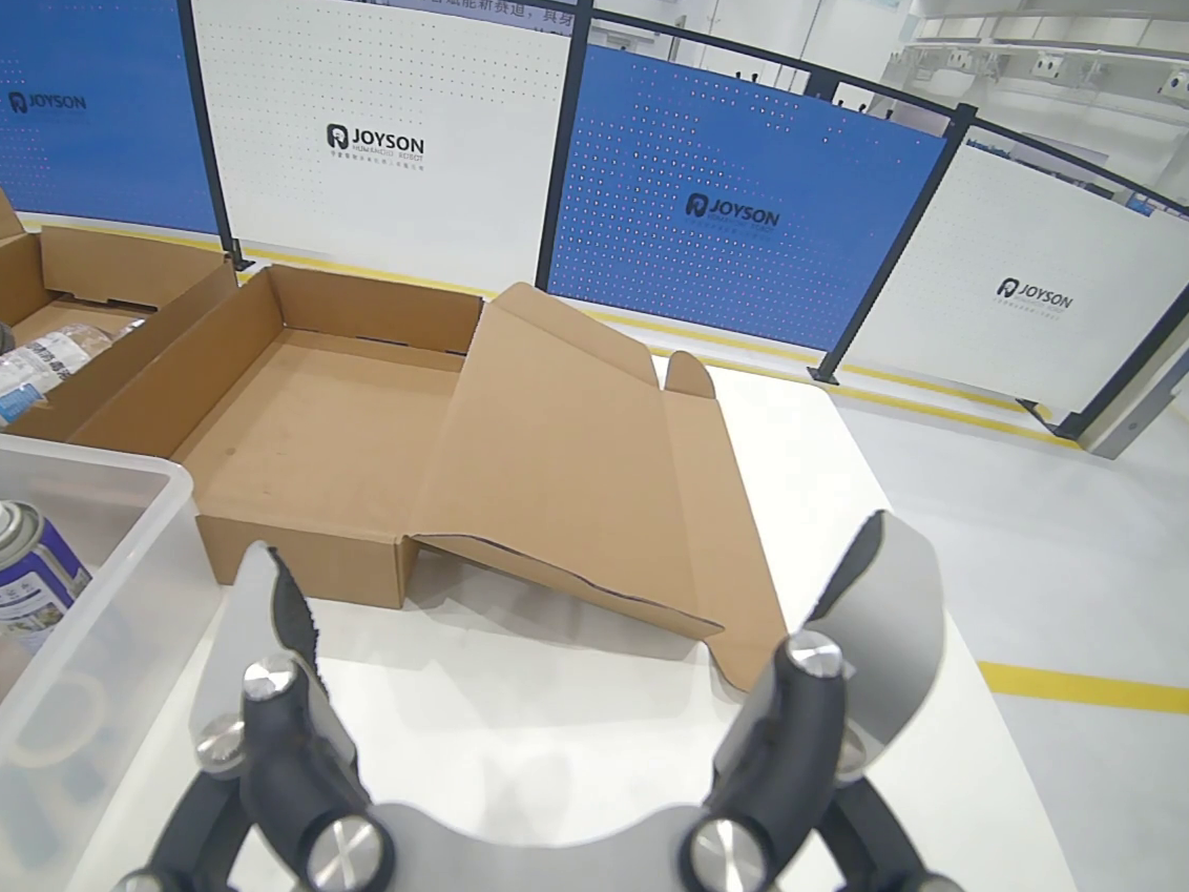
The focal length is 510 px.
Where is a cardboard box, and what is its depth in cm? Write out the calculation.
Location: (331, 423)
Endpoints: (130, 383), (749, 510)
Apparent span = √((749 - 130)² + (510 - 383)²) = 632 px
Real span ≈ 48.4 cm
Distance from the camera = focal length × real span / apparent span = 510 × 48.4 / 632 = 39.1 cm
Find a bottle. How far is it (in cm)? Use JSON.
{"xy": [37, 369], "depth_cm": 32.7}
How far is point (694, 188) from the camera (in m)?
2.054
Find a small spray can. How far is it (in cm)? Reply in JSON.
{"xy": [4, 554], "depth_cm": 19.4}
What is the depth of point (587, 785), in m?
0.266
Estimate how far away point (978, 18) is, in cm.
226.9
